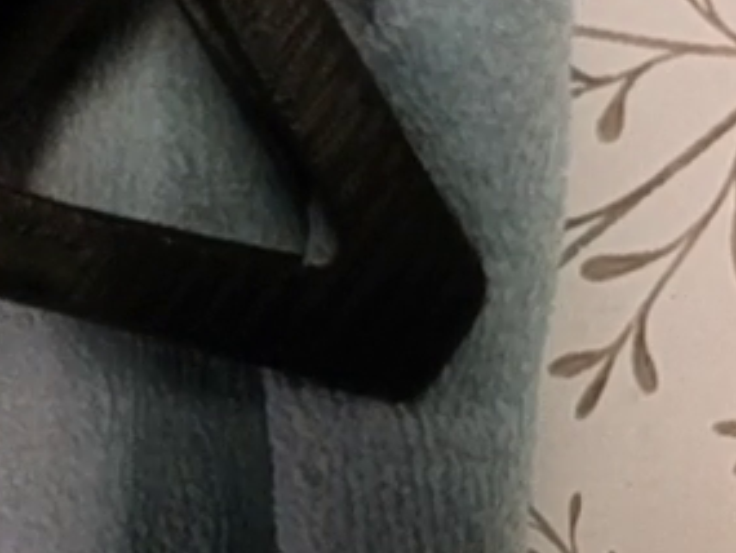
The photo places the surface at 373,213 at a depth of 0.084 metres.
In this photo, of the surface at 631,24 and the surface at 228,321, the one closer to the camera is the surface at 228,321.
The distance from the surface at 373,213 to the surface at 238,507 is 0.043 metres.
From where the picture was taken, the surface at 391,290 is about 0.086 metres away.
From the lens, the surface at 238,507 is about 0.104 metres away.
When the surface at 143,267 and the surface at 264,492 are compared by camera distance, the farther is the surface at 264,492.
